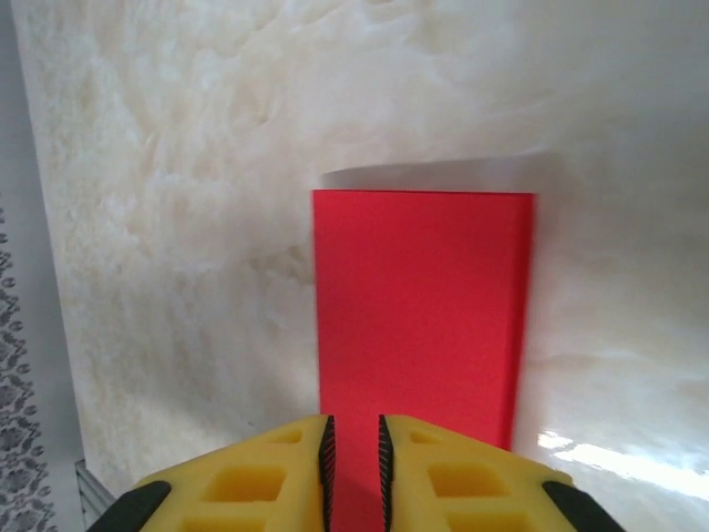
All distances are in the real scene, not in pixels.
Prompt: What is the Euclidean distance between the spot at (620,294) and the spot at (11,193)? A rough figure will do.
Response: Roughly 28 inches.

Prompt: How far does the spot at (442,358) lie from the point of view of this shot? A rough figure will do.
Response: Roughly 6 inches.

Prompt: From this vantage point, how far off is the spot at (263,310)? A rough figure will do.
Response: Roughly 10 inches.

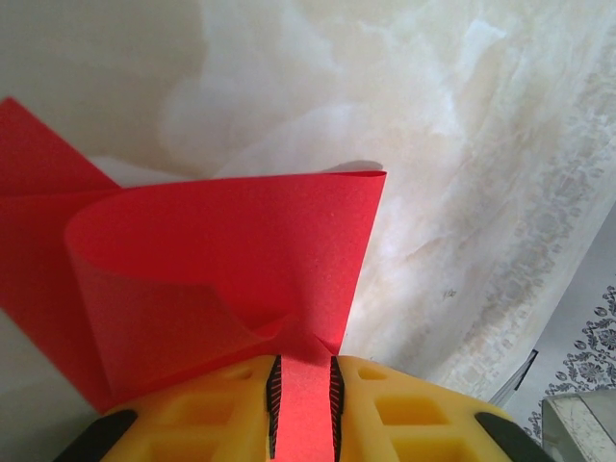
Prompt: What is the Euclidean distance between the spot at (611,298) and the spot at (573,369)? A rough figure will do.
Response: Roughly 5 inches.

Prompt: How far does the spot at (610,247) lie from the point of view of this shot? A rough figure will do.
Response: Roughly 20 inches.

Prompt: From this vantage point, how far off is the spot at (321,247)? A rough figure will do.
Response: Roughly 3 inches.

